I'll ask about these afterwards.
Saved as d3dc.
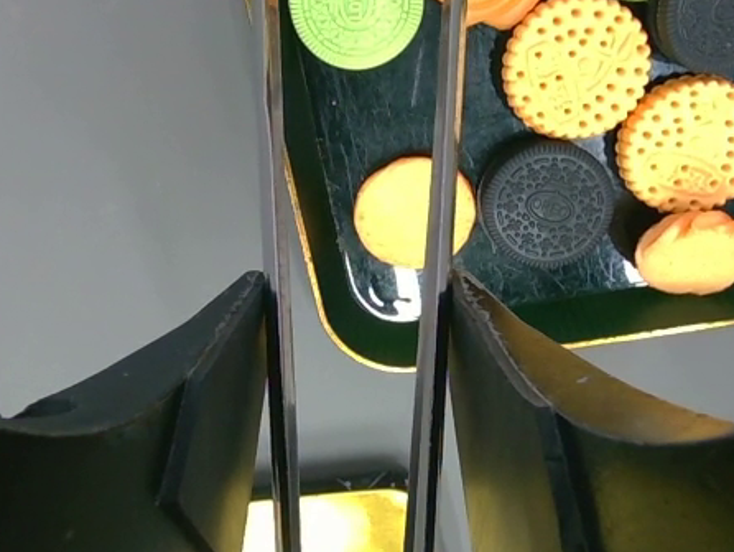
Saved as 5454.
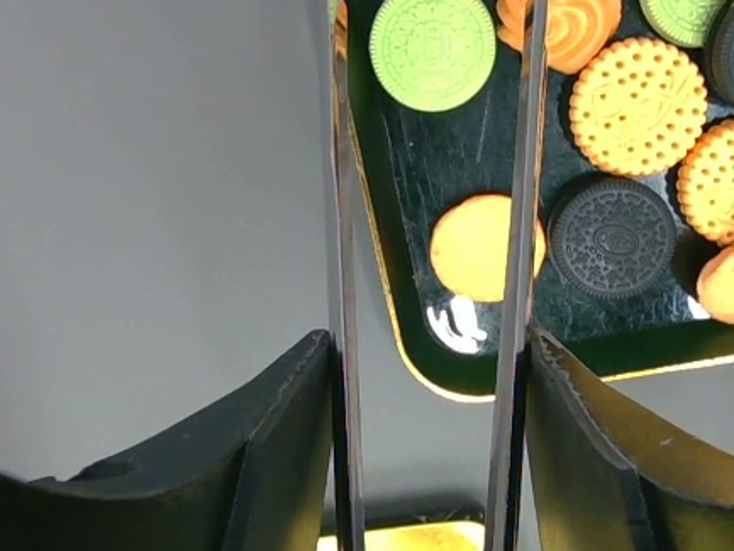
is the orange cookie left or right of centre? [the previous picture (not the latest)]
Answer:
right
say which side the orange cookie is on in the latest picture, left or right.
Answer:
right
